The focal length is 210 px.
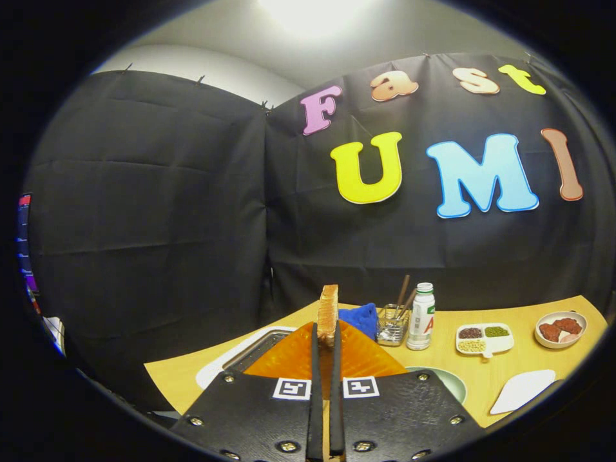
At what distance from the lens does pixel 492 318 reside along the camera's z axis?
40.3 cm

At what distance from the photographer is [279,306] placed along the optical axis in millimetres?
1129

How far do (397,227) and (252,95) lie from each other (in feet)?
5.03

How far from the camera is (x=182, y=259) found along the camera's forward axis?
79.4cm

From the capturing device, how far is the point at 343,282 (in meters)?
0.85

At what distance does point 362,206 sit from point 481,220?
1.476 feet

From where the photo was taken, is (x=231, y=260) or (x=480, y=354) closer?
(x=480, y=354)

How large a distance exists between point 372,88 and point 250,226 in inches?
40.50

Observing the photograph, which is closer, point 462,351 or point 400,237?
point 462,351

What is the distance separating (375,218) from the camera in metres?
0.76

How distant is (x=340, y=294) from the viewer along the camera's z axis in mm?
865

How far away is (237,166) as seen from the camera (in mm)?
1069

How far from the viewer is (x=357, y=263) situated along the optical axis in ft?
2.64

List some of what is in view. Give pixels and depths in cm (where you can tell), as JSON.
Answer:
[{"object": "blue cloth", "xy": [361, 317], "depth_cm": 53.5}, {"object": "wooden table", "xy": [477, 369], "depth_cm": 22.9}, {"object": "pale green plate", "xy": [454, 382]}, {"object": "white bottle", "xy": [422, 317], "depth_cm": 38.2}, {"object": "bowl", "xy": [560, 328]}, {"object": "divided dish", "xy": [485, 339], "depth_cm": 30.9}]

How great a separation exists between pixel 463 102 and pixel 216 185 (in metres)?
1.18

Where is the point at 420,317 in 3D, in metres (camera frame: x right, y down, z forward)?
(0.248, 0.224, 0.386)

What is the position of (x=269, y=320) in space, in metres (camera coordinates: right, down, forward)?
(-0.244, 0.614, 1.156)

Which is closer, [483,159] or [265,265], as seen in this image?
[483,159]
